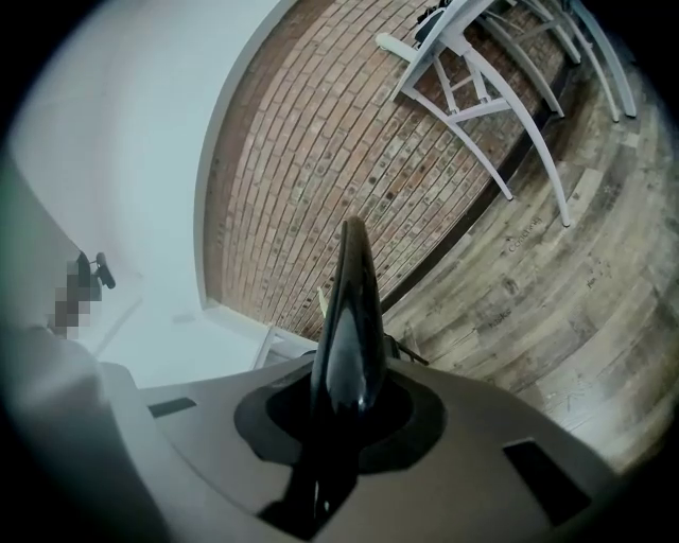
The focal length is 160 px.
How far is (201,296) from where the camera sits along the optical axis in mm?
1098

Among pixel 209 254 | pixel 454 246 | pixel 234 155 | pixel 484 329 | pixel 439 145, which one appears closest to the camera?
pixel 484 329

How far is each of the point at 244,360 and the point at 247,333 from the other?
245mm

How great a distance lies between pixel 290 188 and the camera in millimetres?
725

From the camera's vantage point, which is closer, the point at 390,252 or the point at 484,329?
the point at 484,329

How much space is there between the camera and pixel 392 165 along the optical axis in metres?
0.636

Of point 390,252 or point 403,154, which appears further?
point 390,252

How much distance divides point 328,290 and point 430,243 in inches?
28.09

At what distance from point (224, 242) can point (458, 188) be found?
1.433 meters

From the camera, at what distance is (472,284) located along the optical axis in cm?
62.2

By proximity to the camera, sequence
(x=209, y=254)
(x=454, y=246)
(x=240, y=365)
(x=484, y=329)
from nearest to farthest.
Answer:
(x=484, y=329), (x=454, y=246), (x=209, y=254), (x=240, y=365)

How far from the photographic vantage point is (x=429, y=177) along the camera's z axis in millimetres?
643

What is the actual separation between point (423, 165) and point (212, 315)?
6.296 feet

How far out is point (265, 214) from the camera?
812 millimetres

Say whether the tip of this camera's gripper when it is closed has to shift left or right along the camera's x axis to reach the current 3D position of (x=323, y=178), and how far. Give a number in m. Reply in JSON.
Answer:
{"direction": "left", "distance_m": 0.087}

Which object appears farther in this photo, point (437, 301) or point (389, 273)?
point (389, 273)

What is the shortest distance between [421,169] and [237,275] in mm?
1356

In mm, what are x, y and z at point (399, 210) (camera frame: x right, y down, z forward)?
(287, -321, 755)

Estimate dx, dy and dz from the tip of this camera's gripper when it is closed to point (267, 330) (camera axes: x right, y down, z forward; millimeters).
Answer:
(-507, 336, 901)

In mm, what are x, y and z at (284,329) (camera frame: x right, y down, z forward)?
(-554, 532, 1439)

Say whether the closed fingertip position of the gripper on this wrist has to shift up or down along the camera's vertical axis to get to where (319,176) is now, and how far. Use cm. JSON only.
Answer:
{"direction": "up", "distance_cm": 51.6}

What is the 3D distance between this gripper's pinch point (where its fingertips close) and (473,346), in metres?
0.697

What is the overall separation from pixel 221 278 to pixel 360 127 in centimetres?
138.5

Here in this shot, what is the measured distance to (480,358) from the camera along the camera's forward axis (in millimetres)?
450

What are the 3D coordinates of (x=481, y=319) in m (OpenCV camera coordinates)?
(0.563, 0.187, 0.519)

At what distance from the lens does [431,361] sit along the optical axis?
644mm

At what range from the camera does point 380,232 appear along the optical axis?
0.833m
